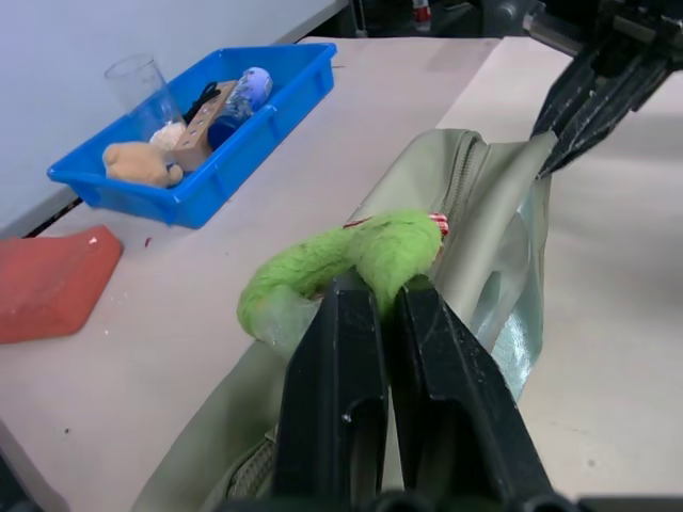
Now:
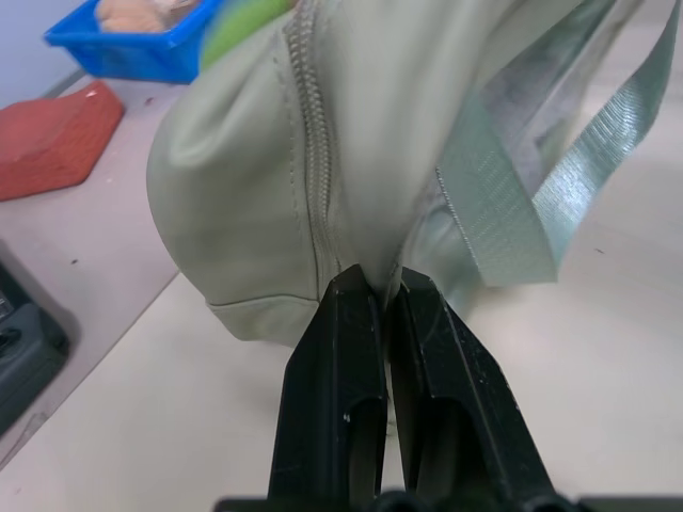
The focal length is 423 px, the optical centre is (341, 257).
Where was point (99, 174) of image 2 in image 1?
[96, 323]
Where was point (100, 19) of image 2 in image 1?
[107, 163]
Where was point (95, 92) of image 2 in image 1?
[97, 237]
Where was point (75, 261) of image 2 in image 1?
[67, 431]
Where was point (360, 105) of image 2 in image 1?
out of view
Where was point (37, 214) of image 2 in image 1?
[27, 365]
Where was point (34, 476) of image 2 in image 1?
out of view
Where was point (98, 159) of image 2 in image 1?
[95, 305]
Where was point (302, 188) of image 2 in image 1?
out of view
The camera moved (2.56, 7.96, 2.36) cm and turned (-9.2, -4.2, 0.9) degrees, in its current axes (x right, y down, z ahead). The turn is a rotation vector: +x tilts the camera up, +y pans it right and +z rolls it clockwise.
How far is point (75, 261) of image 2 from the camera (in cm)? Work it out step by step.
In image 1: (67, 431)
Lens distortion: small
With the camera's turn undone = (67, 431) rotated by (9.2, 4.2, -0.9) degrees = (123, 354)
Parallax in y = 354 - 261 = 93 px
Pixels from centre = 354 - 257 = 97 px
Depth = (focal length * move down - pixels from centre * move ahead) / parallax = (423 * 7.96 - 97 * 2.36) / 93 = (3367.08 - 228.92) / 93 = 3138.16 / 93 = 33.7 cm
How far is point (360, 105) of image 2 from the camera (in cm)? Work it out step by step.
In image 1: out of view, so can't triangulate
Depth by eye ≈ 7.2 cm
